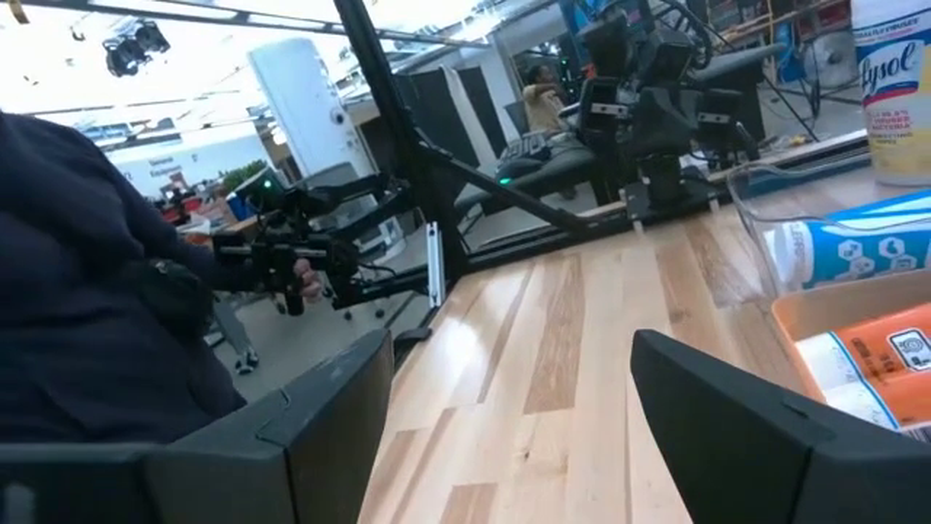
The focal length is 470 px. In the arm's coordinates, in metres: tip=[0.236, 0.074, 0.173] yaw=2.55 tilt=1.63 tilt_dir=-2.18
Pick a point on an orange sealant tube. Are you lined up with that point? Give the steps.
Orange sealant tube: pixel (867, 358)
Where the gripper would land if lowered straight down: below the picture
Offset right in the picture: about 0.173 m
Offset up in the picture: about 0.128 m
Picture right, in the arm's axes = (cos(yaw), sin(yaw)) = (cos(2.55), sin(2.55)) = (-0.830, 0.558)
Picture up, in the arm's axes = (-sin(yaw), cos(yaw)) = (-0.558, -0.830)
Move = offset right * picture right + offset up * picture up = 0.173 * (-0.830, 0.558) + 0.128 * (-0.558, -0.830) = (-0.215, -0.010) m
Target = tip + move = (0.236, 0.074) + (-0.215, -0.010) = (0.021, 0.064) m
Length of the move = sqrt((-0.215)^2 + (-0.010)^2) = 0.215 m
Lined up (within 0.02 m)? 0.215 >= 0.02, so no
